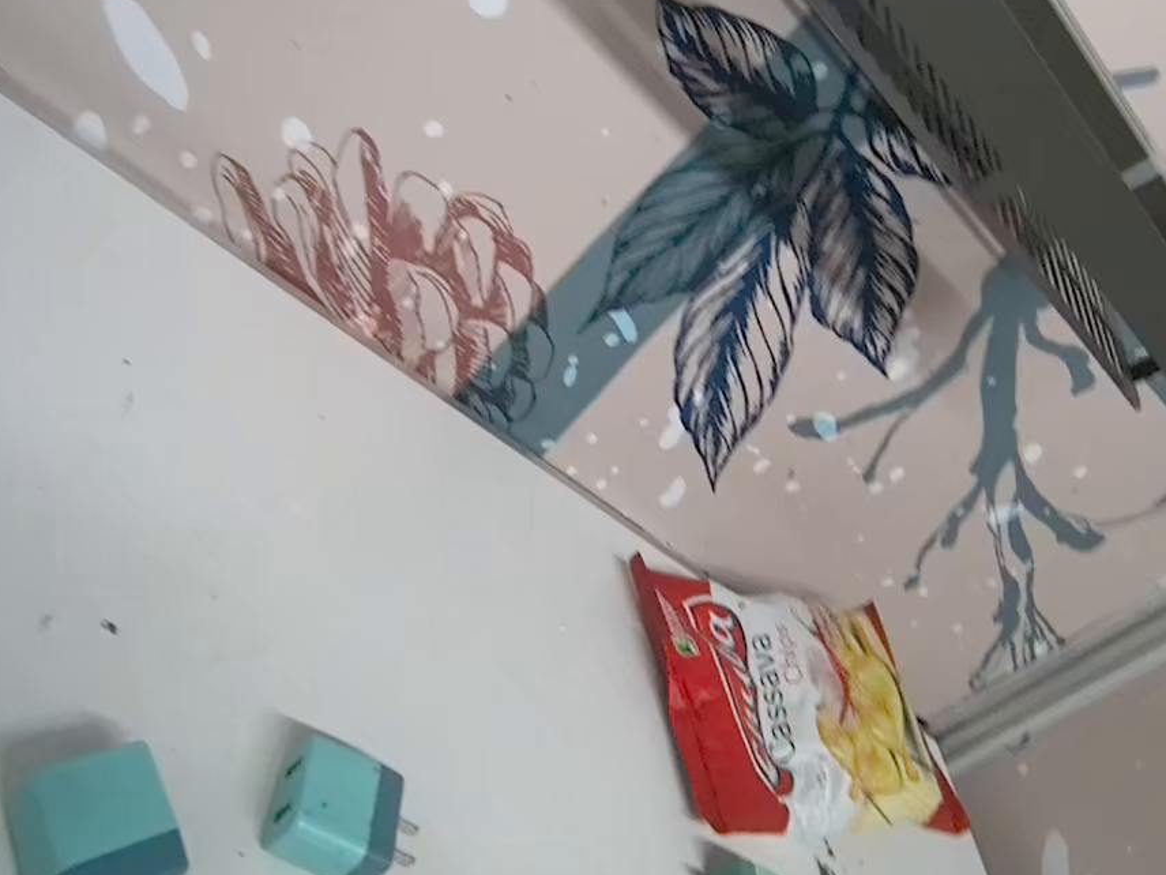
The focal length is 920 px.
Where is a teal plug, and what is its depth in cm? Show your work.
Location: (328, 826)
Edge pixels: (277, 783), (395, 842)
Apparent size = √((395 − 277)² + (842 − 783)²) = 132 px
Actual size ≈ 5.1 cm
Depth = focal length × actual size / apparent size = 920 × 5.1 / 132 = 35.5 cm
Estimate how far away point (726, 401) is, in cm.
72.1
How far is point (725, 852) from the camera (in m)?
0.57
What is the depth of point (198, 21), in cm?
52.4
